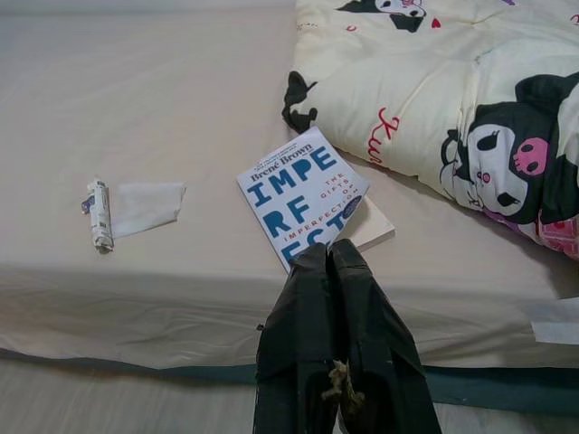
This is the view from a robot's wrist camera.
Quick one: depth of point (x=336, y=257)? Tell me briefly.
The z-distance from the camera to point (x=336, y=257) is 9.2 cm.

From the camera, how far is point (x=167, y=365)? Tell me briefly.
The camera sees point (x=167, y=365) at a depth of 57.2 cm.

What is the distance between the camera and point (x=237, y=42)? Tell me briefly.
The camera is separated from point (x=237, y=42) by 83.8 cm.

Not the pixel distance, the real one: how far is point (x=167, y=365) from point (x=216, y=161)? Tell me briefly.
Point (x=216, y=161) lies at a distance from point (x=167, y=365) of about 32.9 cm.

